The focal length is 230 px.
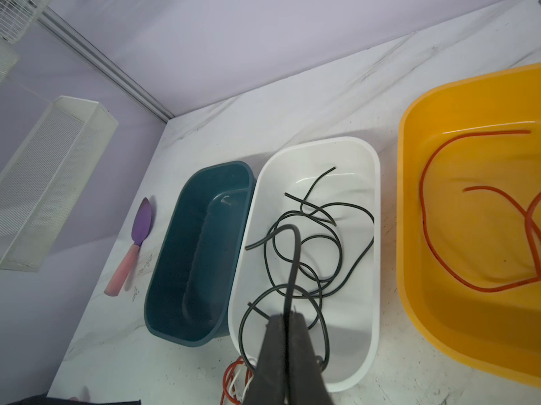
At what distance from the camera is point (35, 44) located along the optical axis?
533mm

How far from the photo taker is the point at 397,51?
360mm

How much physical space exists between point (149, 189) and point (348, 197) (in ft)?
1.764

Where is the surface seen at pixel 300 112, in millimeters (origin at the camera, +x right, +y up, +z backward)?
(58, 162, -430)

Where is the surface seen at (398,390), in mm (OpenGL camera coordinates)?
(121, -165, -211)

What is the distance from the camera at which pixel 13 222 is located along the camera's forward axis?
49.2 cm

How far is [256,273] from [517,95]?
13.32 inches

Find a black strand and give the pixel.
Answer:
(292, 259)

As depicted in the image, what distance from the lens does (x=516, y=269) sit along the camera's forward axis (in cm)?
19.3

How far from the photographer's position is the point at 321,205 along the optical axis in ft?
1.070

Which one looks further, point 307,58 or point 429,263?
point 307,58

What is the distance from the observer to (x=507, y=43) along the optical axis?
271 mm

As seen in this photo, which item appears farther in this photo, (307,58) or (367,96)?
(307,58)

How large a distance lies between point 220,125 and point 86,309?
0.506 m

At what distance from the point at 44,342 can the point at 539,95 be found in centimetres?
92.4

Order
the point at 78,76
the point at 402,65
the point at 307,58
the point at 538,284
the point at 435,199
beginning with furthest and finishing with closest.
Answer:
the point at 78,76 → the point at 307,58 → the point at 402,65 → the point at 435,199 → the point at 538,284

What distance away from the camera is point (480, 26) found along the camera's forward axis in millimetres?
299

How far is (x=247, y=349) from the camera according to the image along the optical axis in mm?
244
